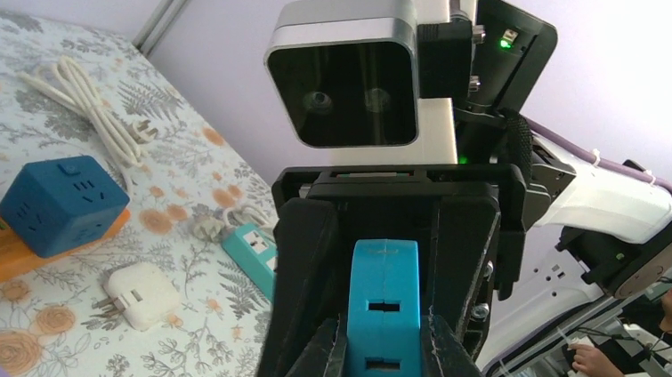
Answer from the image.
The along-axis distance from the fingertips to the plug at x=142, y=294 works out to 24 cm.
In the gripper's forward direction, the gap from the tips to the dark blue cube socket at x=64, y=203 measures 20 cm.
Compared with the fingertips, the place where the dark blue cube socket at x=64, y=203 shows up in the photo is higher.
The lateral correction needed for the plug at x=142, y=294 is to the left.
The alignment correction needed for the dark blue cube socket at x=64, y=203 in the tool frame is 25 cm left and 6 cm down.
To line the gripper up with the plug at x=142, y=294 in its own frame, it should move 24 cm left and 18 cm down.
